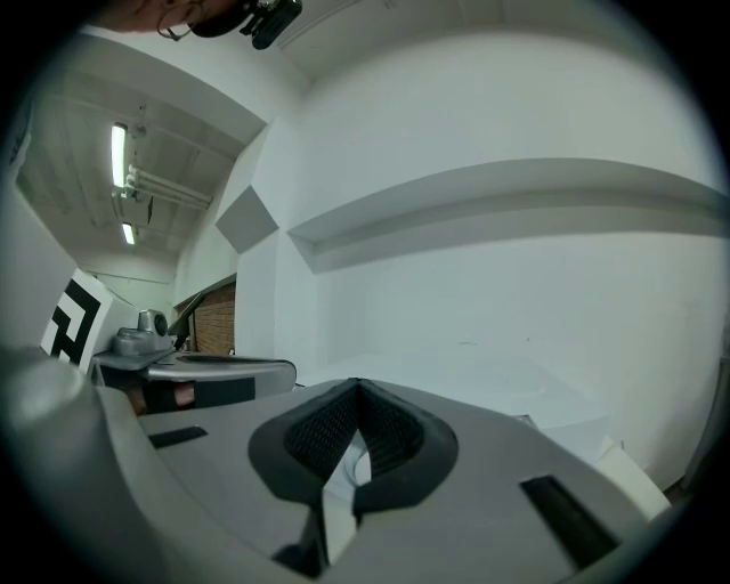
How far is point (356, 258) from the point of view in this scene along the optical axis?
2.170ft

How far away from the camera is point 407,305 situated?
1.792 feet

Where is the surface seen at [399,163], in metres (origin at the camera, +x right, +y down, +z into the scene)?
(0.102, -0.380, 0.435)

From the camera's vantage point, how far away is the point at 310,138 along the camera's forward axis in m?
0.677

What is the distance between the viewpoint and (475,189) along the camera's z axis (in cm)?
43.1

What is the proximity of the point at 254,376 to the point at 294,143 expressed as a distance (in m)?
1.086

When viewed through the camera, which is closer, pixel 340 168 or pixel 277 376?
pixel 277 376

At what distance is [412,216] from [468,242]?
0.699 ft

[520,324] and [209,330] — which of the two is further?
[209,330]

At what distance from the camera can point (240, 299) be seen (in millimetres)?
732

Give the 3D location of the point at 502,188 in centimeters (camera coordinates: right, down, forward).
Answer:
(42.9, -32.4, 40.7)

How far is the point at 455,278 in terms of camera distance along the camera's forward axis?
0.485 m

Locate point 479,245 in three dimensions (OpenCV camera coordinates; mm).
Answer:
(347, -141, 459)

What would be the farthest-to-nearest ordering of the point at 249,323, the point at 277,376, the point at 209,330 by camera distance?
the point at 209,330 → the point at 249,323 → the point at 277,376

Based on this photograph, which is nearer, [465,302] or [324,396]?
[324,396]

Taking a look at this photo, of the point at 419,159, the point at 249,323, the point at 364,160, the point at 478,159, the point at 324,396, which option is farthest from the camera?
the point at 249,323

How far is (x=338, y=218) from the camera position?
1.950 ft

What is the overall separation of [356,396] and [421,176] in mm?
509

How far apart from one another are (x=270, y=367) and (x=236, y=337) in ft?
2.746

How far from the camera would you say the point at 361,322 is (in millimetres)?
619

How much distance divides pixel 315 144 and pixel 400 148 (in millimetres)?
478

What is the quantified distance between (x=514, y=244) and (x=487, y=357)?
0.341m

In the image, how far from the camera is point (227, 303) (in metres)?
1.222
